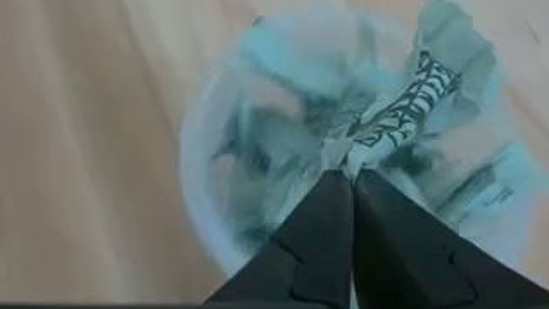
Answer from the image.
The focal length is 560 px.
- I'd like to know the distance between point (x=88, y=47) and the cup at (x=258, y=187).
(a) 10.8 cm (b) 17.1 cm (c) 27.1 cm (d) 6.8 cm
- a
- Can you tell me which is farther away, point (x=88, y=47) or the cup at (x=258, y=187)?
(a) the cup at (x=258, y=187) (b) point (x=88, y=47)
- b
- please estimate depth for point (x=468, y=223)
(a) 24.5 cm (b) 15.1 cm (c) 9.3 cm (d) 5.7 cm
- b
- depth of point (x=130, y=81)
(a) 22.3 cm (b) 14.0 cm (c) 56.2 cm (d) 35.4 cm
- a
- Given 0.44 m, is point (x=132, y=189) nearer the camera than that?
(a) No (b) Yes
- b
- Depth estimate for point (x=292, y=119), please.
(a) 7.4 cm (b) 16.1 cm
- b
